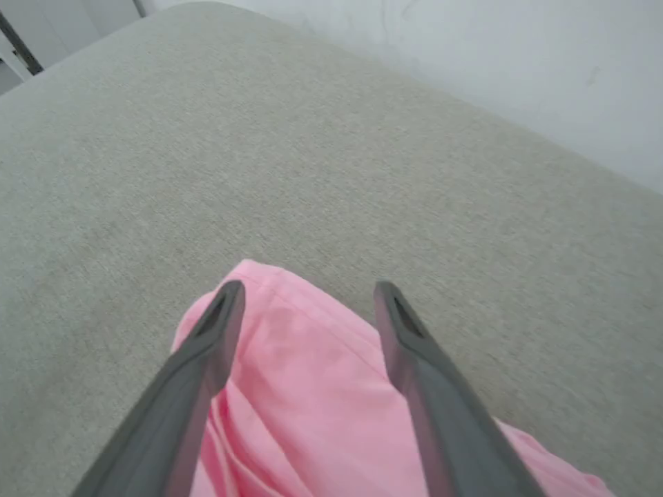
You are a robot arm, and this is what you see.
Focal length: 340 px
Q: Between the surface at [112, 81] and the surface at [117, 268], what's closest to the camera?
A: surface at [117, 268]
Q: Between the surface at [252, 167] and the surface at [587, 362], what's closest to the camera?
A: surface at [587, 362]
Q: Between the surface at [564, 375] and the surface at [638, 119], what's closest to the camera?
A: surface at [564, 375]
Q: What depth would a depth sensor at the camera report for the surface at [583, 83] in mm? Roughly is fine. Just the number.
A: 359
